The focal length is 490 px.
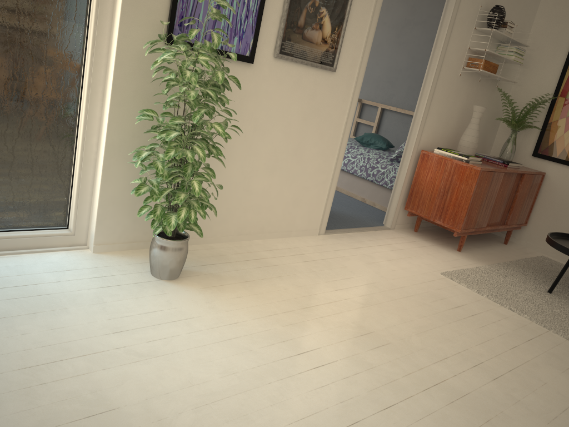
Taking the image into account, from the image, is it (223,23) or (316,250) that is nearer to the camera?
(223,23)

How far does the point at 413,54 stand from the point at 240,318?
4.42 m

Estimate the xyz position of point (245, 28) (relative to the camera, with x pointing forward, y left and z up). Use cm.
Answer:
(268, 21, 99)

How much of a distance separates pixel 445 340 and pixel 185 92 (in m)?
1.73

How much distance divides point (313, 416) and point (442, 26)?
3.26m

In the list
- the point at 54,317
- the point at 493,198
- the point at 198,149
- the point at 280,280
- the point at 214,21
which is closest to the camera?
the point at 54,317

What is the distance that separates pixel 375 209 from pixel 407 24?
2.34 metres

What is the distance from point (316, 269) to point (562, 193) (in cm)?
282

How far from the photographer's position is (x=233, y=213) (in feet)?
10.2

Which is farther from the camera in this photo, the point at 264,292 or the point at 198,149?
the point at 264,292

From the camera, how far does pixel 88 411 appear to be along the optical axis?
4.94 ft

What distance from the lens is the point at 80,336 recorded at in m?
1.86

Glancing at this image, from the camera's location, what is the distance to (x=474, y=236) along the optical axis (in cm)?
470

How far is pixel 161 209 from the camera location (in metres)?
2.29

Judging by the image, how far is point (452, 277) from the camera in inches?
133

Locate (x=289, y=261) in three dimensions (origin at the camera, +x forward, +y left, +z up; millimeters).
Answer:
(3053, -29, -320)

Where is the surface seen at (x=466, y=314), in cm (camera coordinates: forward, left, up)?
(286, -105, -61)

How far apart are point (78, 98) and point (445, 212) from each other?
2843 millimetres

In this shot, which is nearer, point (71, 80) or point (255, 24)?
point (71, 80)

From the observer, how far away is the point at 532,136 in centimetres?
469

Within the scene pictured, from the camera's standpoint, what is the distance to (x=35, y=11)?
2.15 m

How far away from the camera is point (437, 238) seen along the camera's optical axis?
435 cm

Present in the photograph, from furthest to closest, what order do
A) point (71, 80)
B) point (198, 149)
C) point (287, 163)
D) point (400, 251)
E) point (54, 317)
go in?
point (400, 251) > point (287, 163) > point (71, 80) > point (198, 149) > point (54, 317)
